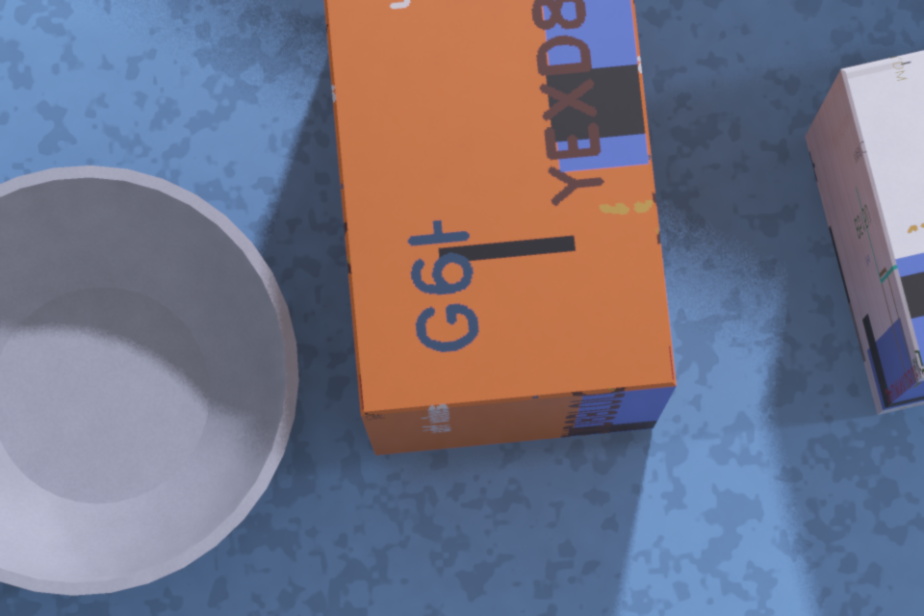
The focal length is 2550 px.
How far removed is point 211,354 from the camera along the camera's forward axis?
643 mm

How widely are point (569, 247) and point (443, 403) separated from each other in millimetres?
45

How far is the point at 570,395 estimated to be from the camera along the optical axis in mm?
566

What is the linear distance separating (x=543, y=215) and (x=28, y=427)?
0.504ft

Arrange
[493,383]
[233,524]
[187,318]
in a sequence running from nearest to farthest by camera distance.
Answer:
[493,383] → [233,524] → [187,318]

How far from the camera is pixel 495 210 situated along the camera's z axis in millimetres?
573

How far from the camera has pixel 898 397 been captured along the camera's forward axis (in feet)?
2.006

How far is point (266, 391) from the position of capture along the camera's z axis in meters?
0.629

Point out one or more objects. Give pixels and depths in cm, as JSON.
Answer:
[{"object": "bowl", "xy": [131, 378], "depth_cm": 64.4}]

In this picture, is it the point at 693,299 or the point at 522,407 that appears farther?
the point at 693,299

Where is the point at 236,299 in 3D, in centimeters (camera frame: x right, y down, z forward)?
(-5.6, -0.2, 63.5)

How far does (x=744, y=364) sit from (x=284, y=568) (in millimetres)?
127

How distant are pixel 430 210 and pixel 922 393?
0.434 ft

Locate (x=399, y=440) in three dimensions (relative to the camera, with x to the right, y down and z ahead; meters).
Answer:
(-0.015, 0.032, 0.617)

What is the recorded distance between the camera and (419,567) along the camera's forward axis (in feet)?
2.097

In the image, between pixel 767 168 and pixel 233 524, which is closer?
pixel 233 524

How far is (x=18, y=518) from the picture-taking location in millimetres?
631

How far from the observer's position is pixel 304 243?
653mm
